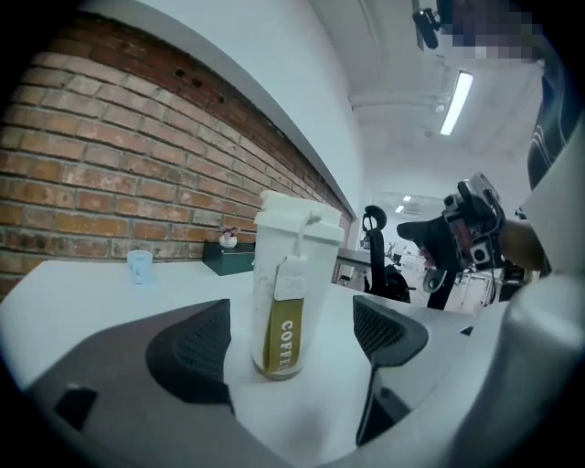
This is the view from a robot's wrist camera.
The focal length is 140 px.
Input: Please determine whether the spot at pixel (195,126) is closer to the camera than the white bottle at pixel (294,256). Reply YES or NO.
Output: NO
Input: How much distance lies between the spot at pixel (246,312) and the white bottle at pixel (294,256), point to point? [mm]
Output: About 223 mm
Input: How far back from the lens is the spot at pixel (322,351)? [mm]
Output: About 164 mm
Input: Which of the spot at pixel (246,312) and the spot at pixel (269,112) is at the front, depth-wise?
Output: The spot at pixel (246,312)
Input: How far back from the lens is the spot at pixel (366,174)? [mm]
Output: About 2772 mm
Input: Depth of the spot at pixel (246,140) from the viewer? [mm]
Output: About 505 mm
